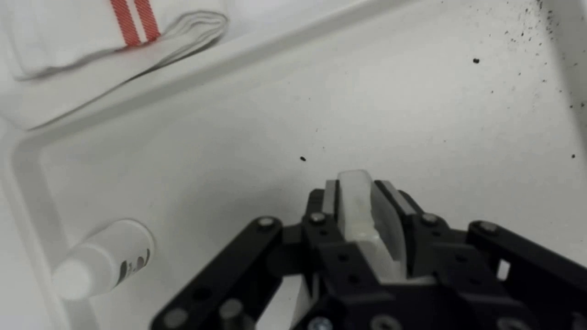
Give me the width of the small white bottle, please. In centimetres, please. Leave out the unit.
4.0

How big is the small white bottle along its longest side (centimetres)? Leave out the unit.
7.7

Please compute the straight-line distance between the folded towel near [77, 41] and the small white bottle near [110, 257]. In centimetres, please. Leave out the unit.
15.2

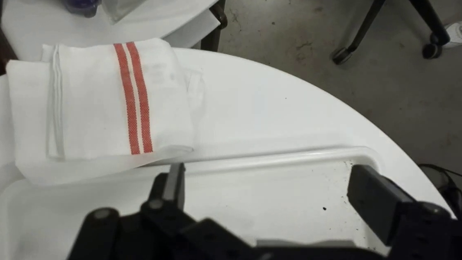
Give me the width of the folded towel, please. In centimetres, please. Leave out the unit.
19.7

